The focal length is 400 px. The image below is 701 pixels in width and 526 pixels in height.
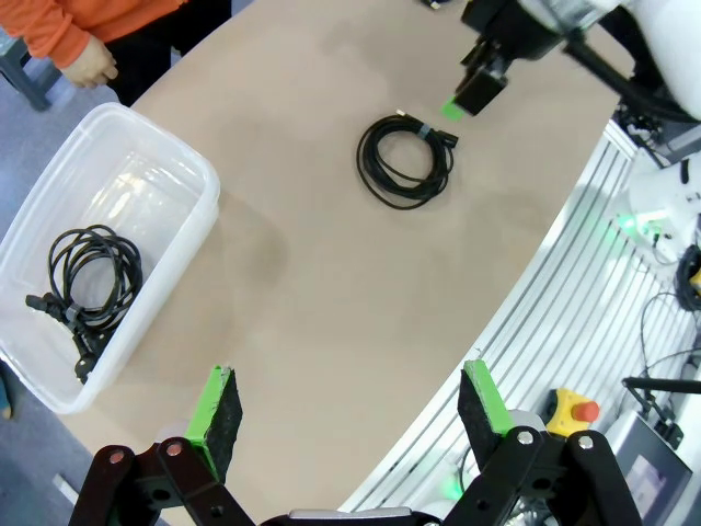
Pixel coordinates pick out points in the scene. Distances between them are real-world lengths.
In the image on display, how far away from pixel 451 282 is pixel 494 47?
0.975 ft

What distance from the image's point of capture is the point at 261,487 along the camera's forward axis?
1.484 feet

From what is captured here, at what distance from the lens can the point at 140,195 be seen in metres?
0.48

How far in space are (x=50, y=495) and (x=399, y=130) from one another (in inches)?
74.17

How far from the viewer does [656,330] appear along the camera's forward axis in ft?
2.28

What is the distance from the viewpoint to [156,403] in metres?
0.45

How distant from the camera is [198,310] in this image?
47.5 centimetres

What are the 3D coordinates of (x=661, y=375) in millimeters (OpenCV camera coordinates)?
(714, 241, 685)

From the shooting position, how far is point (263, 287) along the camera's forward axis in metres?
0.49

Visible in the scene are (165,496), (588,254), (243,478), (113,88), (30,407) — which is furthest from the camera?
(30,407)

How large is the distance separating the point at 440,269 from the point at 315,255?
0.16 meters

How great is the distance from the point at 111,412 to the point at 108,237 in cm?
23.4

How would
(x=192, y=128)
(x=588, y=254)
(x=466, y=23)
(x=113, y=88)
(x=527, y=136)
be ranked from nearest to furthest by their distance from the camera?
(x=466, y=23) → (x=192, y=128) → (x=527, y=136) → (x=588, y=254) → (x=113, y=88)

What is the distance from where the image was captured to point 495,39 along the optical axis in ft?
1.01

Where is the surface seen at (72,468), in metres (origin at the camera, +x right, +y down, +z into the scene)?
(-1.118, 0.803, 1.182)

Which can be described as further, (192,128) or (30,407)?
(30,407)

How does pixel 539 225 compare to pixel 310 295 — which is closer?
pixel 310 295

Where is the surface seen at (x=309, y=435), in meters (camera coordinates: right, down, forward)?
(-0.050, 0.207, 0.468)

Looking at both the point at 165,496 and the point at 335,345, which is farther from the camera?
the point at 335,345

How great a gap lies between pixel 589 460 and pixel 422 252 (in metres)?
0.44

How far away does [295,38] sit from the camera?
0.54 metres

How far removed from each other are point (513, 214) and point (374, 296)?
0.23 m

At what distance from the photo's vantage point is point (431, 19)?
0.57 m
